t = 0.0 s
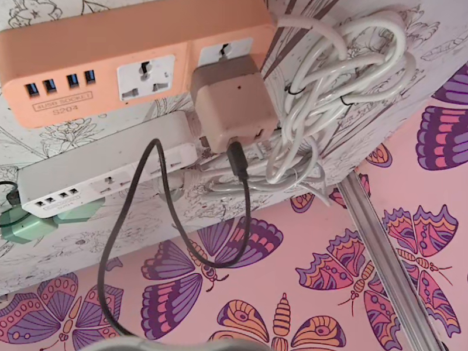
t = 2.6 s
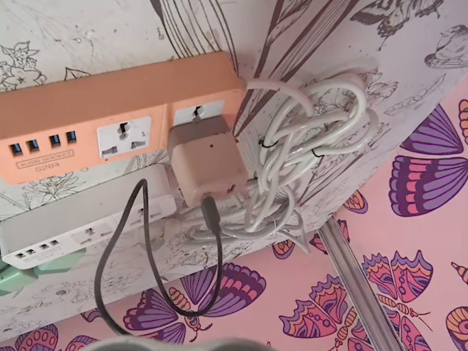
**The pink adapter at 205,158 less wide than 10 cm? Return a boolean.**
true

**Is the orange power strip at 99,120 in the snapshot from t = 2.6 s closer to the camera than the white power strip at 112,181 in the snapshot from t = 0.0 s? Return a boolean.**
true

